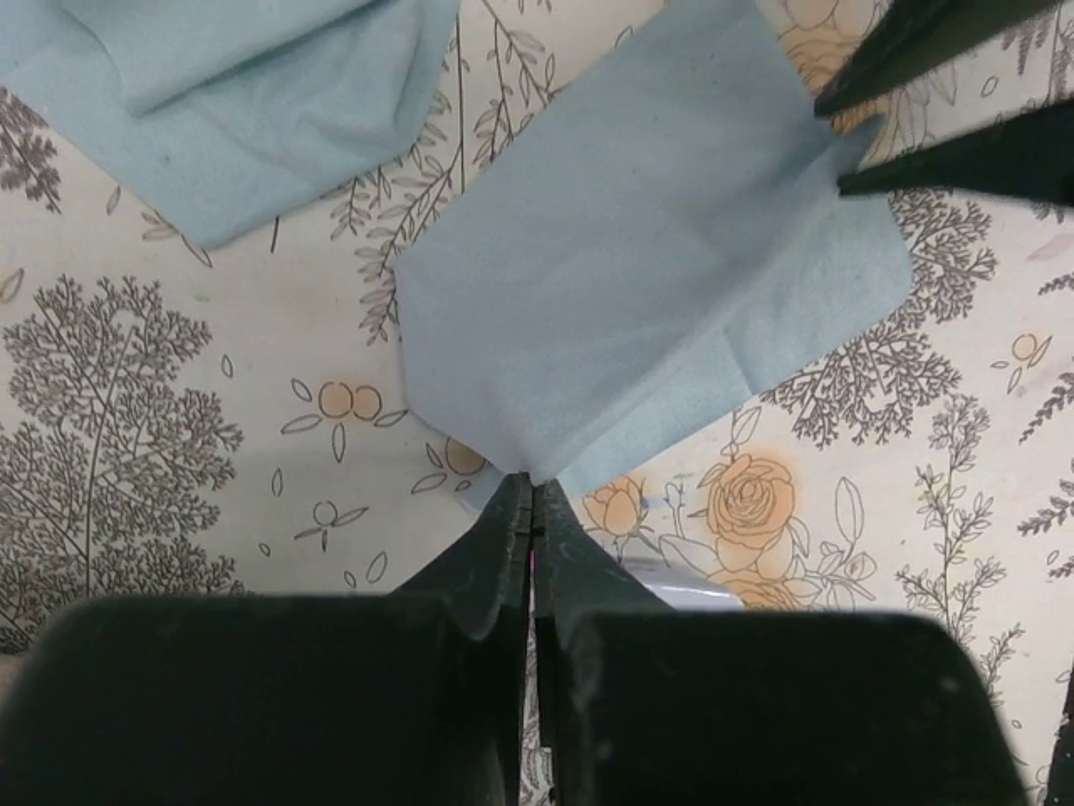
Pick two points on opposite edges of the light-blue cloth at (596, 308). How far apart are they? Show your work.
True span ≈ 12.5 cm
Edges: (447, 432), (823, 121)
Span in the image = √((823 - 447)² + (432 - 121)²) = 488 px
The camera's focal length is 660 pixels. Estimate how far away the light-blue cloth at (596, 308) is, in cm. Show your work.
Depth = focal length · true span / span in the image = 660 · 12.5 / 488 = 16.9 cm
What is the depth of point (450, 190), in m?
0.164
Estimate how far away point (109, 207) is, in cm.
15.8
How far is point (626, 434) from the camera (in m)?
0.177
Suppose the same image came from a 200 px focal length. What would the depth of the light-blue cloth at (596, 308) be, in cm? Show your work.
Depth = focal length · true span / span in the image = 200 · 12.5 / 488 = 5.1 cm
